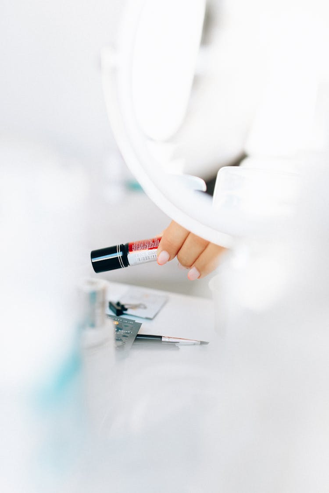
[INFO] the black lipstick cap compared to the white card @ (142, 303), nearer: the black lipstick cap
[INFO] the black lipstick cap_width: 0.024 m
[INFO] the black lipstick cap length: 0.035 m
